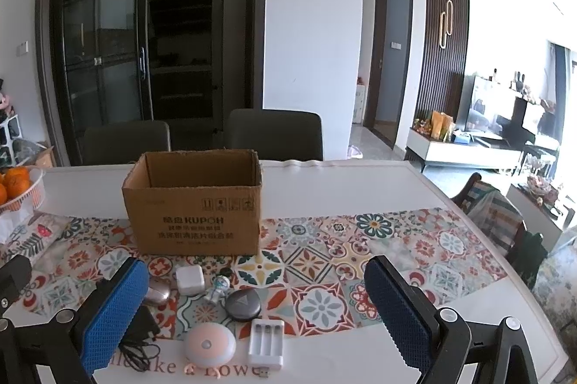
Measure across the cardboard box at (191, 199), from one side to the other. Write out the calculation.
Real size ≈ 20.5 cm
Opposite edges: (191, 151), (191, 255)
Size in pixels = 255 − 151 = 104 px
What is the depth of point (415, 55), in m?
2.244
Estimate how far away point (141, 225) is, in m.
0.433
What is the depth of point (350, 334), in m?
0.337
